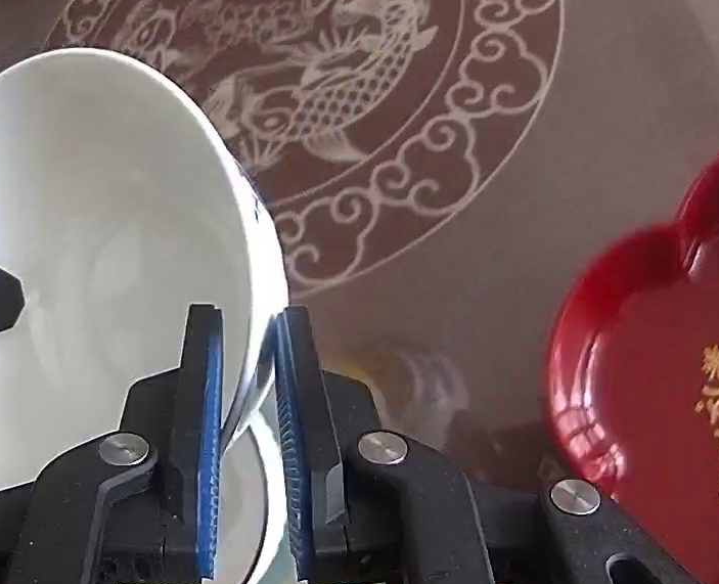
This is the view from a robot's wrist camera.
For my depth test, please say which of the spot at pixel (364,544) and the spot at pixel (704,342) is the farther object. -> the spot at pixel (704,342)
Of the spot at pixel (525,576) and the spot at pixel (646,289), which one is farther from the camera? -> the spot at pixel (646,289)
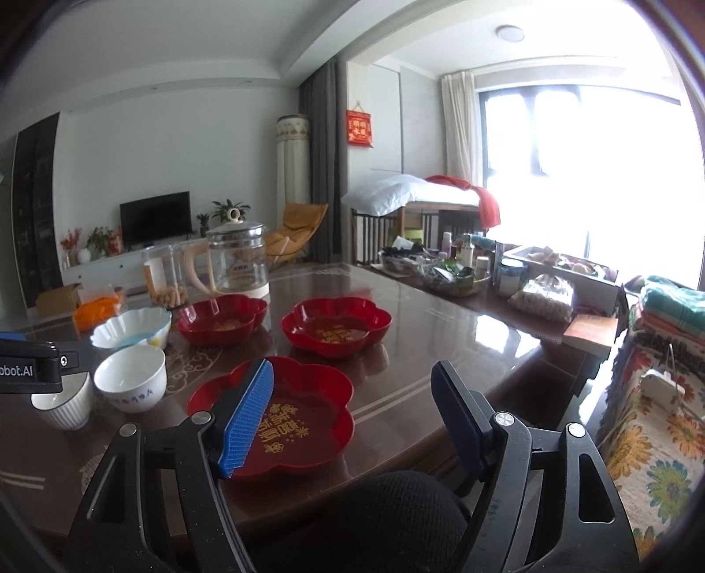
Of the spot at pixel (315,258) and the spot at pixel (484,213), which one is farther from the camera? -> the spot at pixel (315,258)
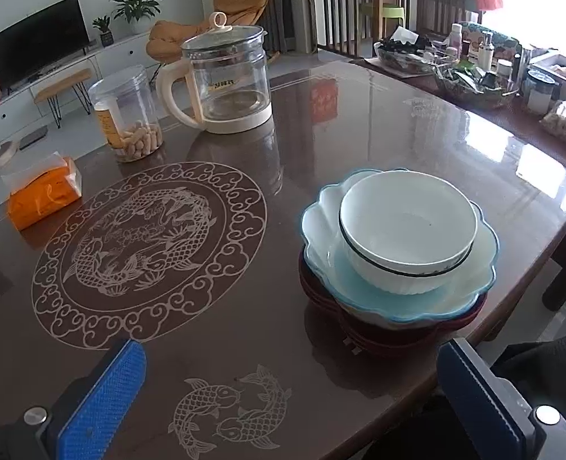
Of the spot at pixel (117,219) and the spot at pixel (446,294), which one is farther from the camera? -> the spot at pixel (117,219)
